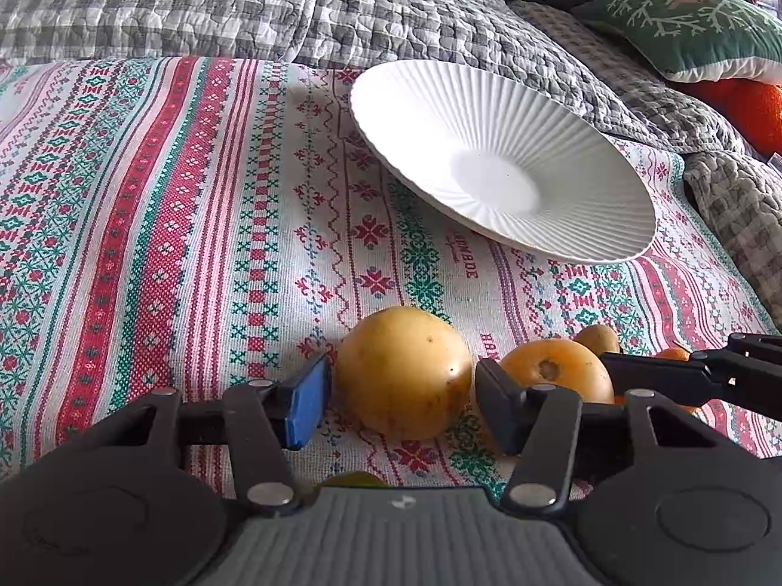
Taking depth into account, the white ribbed plate at (487, 149) and the patterned cloth at (188, 224) are 0.213 m apart.
The yellow round fruit at (404, 364) measures 0.048 m across.
The patterned cloth at (188, 224) sits 0.186 m from the camera.
In camera coordinates, the green cushion has a depth of 0.445 m.
